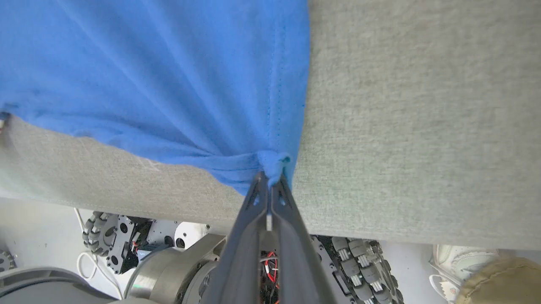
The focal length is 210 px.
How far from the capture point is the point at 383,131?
100mm

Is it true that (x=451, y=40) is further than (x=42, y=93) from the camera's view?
No

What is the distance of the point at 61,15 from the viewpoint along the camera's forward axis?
12.3 centimetres

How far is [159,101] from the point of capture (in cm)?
12.4

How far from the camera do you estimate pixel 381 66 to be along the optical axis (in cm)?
8.8

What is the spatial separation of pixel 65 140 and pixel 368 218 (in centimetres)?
25.4

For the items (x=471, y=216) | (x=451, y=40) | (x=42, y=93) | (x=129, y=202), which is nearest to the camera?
(x=451, y=40)

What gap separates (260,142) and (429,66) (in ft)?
0.269

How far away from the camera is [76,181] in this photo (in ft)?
0.669

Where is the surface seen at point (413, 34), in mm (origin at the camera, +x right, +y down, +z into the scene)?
(57, -46, 80)

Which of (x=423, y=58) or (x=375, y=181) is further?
(x=375, y=181)

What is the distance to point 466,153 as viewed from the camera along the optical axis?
9.1cm

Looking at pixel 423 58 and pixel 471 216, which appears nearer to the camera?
pixel 423 58

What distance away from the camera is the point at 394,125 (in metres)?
0.096

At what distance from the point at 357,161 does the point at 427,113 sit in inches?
1.48

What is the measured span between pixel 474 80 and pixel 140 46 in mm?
165

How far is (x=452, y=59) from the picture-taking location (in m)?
0.079

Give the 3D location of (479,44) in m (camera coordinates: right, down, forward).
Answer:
(0.079, -0.041, 0.074)

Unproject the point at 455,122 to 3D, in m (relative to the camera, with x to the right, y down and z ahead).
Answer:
(0.081, -0.012, 0.087)

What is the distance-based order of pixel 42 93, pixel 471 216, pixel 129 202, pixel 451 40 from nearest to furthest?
pixel 451 40
pixel 471 216
pixel 42 93
pixel 129 202

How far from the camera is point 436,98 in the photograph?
0.086 m

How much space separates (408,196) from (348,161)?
0.122 ft
